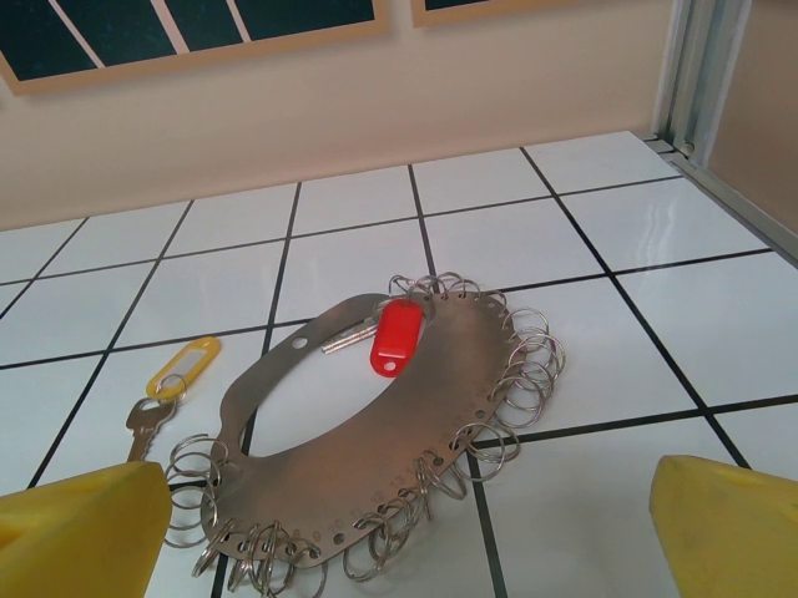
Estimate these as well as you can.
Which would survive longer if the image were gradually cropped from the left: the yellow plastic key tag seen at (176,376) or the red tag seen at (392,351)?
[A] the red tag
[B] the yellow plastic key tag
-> [A]
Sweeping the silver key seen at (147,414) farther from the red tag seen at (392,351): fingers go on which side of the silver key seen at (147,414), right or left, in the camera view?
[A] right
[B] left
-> [A]
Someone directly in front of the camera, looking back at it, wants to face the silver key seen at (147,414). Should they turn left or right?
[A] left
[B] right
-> [B]
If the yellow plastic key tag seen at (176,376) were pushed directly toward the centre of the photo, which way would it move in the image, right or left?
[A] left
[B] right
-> [B]
